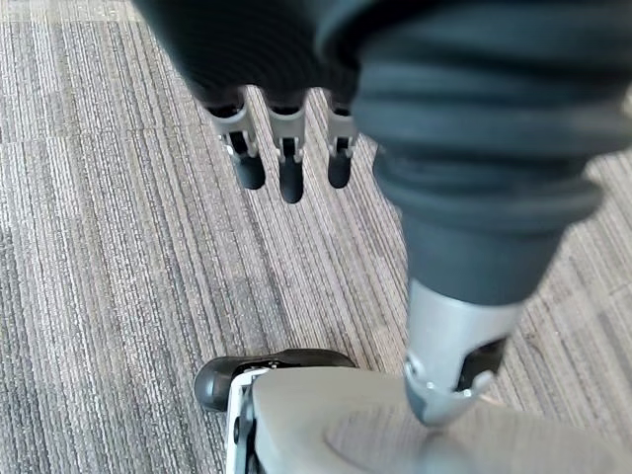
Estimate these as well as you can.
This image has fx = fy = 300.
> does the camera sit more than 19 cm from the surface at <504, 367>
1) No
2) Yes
2
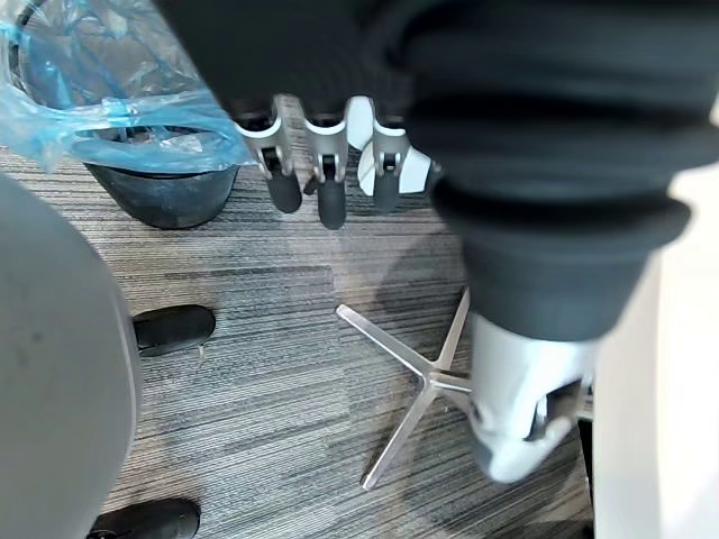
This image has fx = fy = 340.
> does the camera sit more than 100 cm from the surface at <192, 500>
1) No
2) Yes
1
